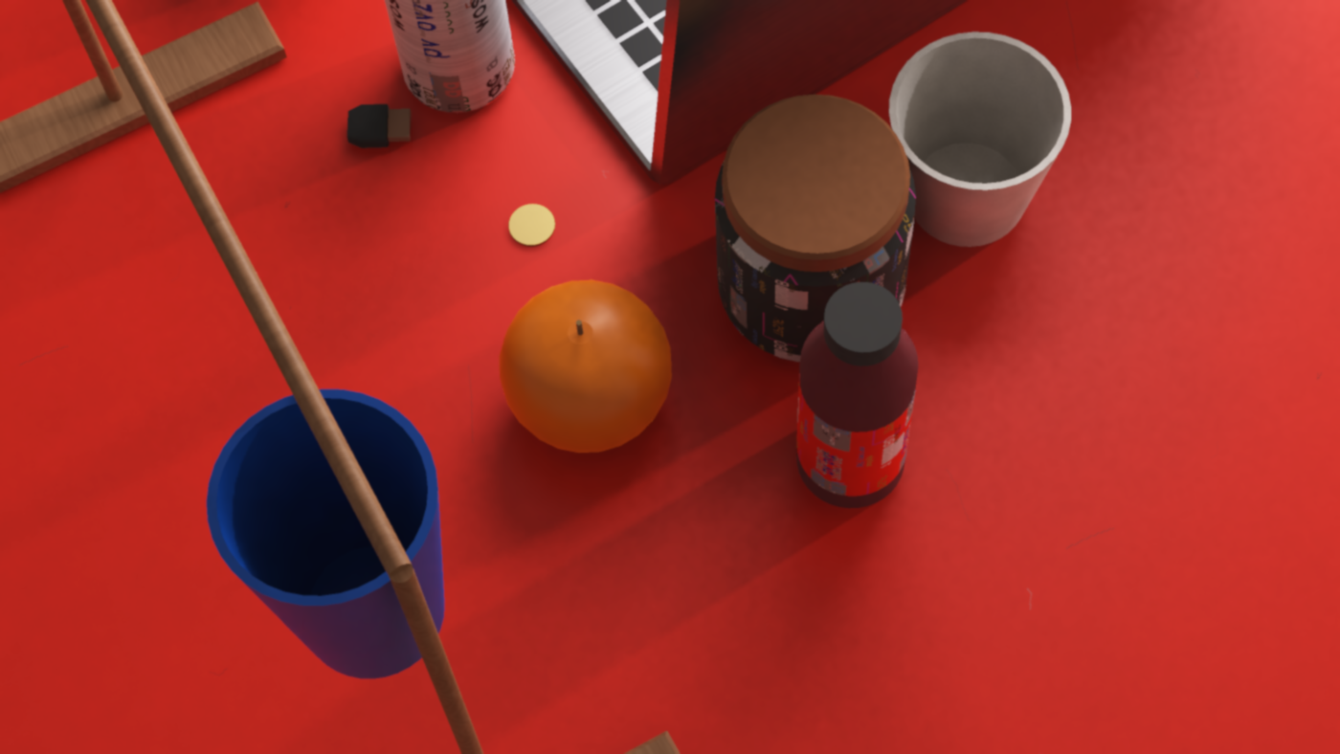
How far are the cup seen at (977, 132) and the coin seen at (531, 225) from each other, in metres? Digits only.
0.209
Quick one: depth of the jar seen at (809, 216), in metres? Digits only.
1.024
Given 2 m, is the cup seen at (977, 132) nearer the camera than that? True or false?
true
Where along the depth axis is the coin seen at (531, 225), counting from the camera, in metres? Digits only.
1.141
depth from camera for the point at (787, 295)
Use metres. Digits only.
1.045
